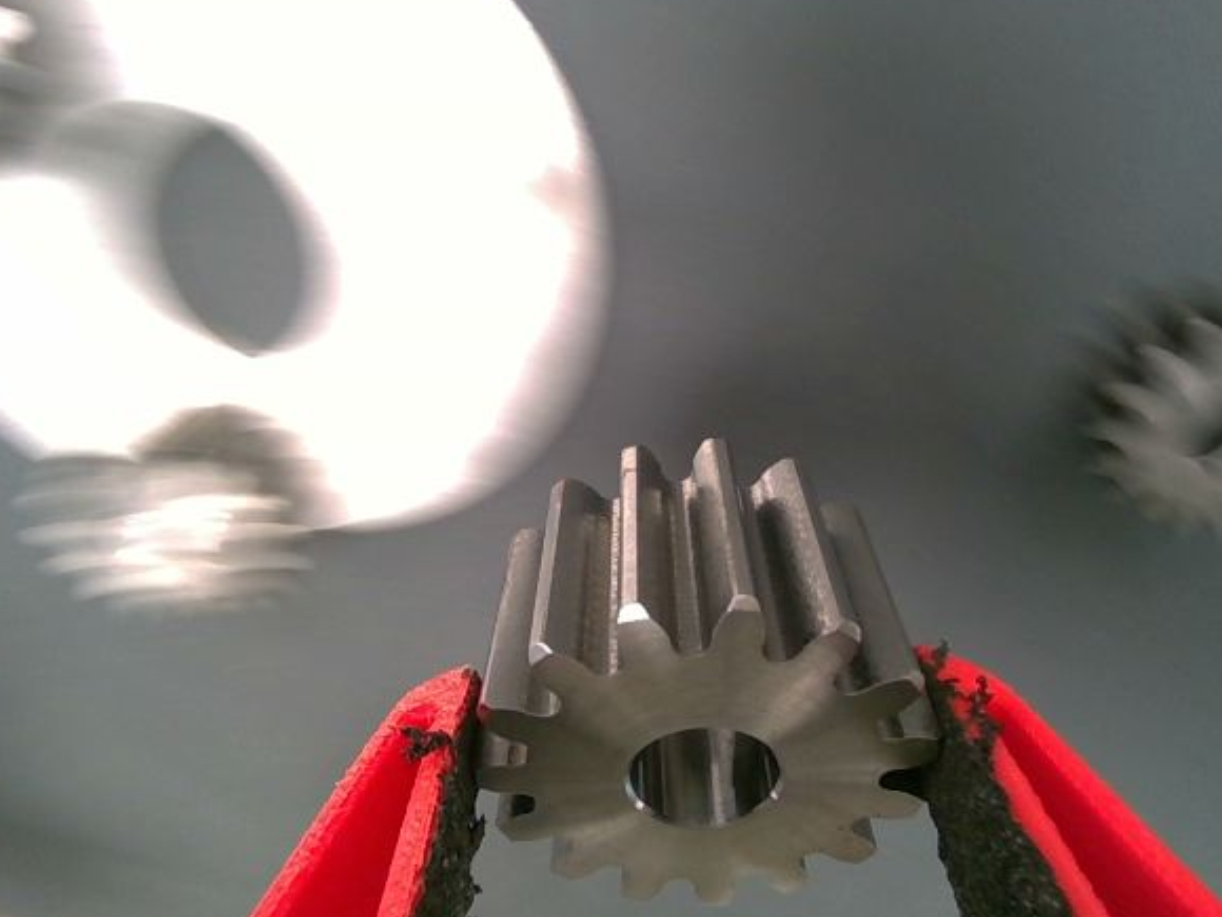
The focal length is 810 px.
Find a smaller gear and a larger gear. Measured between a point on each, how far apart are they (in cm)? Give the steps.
Smaller gear: pixel (1191, 428), depth ≈ 17.4 cm
Larger gear: pixel (704, 698), depth ≈ 7.9 cm
Gap in the image plane ≈ 11.9 cm
Depth gap = 17.4 - 7.9 = 9.5 cm
Total distance = √(gap in the image plane² + depth gap²) = √(11.9² + 9.5²) = 15.2 cm
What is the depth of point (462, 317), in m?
0.170
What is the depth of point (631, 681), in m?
0.078
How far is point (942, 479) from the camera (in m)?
0.192
